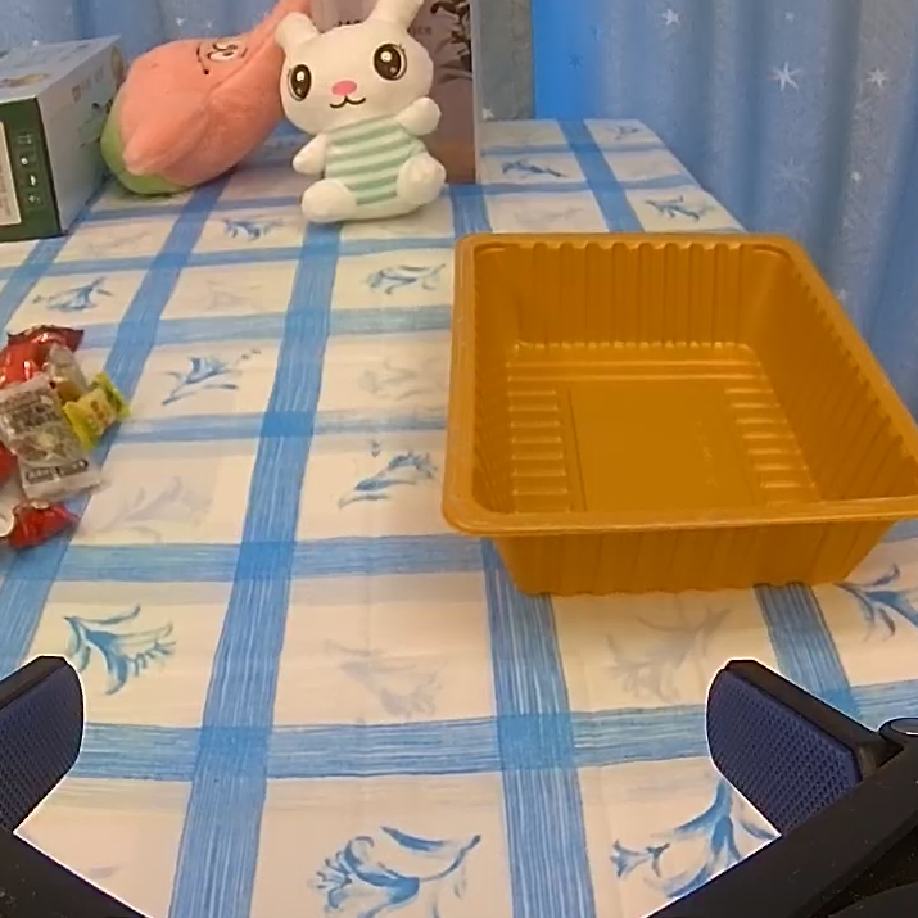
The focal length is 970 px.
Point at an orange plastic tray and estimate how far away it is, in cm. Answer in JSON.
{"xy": [665, 410], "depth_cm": 54.1}
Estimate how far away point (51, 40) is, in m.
1.065
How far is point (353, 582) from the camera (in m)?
0.442
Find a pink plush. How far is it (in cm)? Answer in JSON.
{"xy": [194, 108], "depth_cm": 80.0}
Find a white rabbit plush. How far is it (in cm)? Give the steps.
Location: (351, 85)
Opposite edges: (286, 114), (426, 93)
Size in pixels = √((426 − 286)² + (114 − 93)²) = 142 px
Physical size ≈ 11.5 cm
Depth = focal length × physical size / size in pixels = 970 × 11.5 / 142 = 78.6 cm
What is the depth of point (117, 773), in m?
0.359
